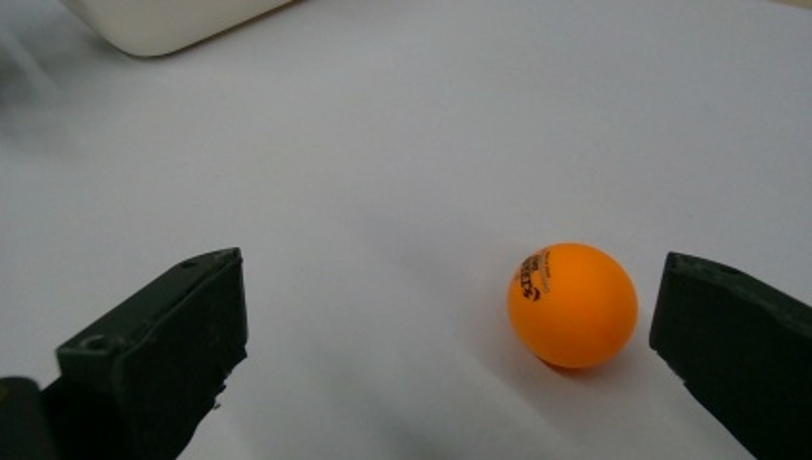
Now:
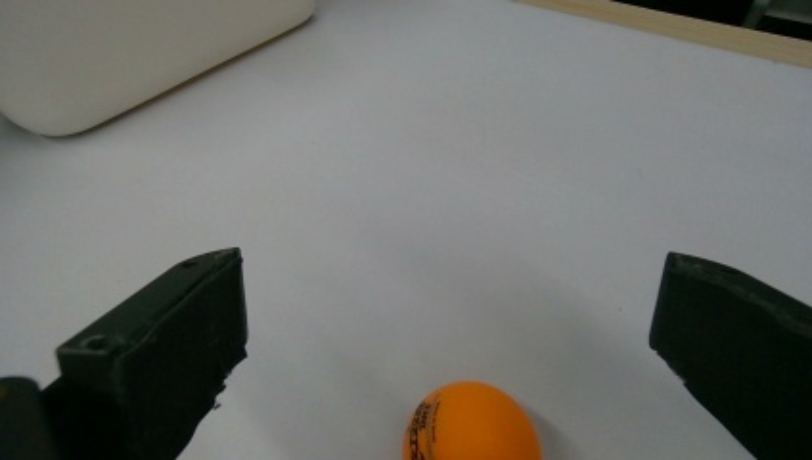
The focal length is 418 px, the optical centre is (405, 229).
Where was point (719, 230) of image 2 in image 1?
[788, 155]
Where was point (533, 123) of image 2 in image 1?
[600, 61]
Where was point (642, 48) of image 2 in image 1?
[707, 0]
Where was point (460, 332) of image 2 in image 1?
[542, 227]
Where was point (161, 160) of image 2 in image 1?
[243, 80]
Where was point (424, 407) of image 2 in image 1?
[532, 257]
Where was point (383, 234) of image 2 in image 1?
[463, 147]
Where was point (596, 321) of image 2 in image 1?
[669, 223]
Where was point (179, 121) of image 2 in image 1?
[255, 49]
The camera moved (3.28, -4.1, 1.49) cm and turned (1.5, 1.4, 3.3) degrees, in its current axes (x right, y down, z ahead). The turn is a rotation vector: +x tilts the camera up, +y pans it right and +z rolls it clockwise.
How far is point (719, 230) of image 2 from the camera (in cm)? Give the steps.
Same point in image 1: (788, 155)
Lens distortion: small
Corrected for the turn = (788, 155) rotated by (-1.5, -1.4, -3.3) degrees = (763, 147)
Shift in y = 147 - 230 = -83 px
Pixels from centre = 147 - 229 = -82 px
Depth = (focal length * move down - pixels from centre * move ahead) / shift = (418 * (-4.1) - (-82) * 1.49) / (-83) = (-1713.8 - (-122.18)) / (-83) = -1591.62 / (-83) = 19.2 cm
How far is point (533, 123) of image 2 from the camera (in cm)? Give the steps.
Same point in image 1: (600, 61)
Lens distortion: small
Corrected for the turn = (600, 61) rotated by (-1.5, -1.4, -3.3) degrees = (576, 65)
Shift in y = 65 - 123 = -58 px
Pixels from centre = 65 - 229 = -164 px
Depth = (focal length * move down - pixels from centre * move ahead) / shift = (418 * (-4.1) - (-164) * 1.49) / (-58) = (-1713.8 - (-244.36)) / (-58) = -1469.44 / (-58) = 25.3 cm
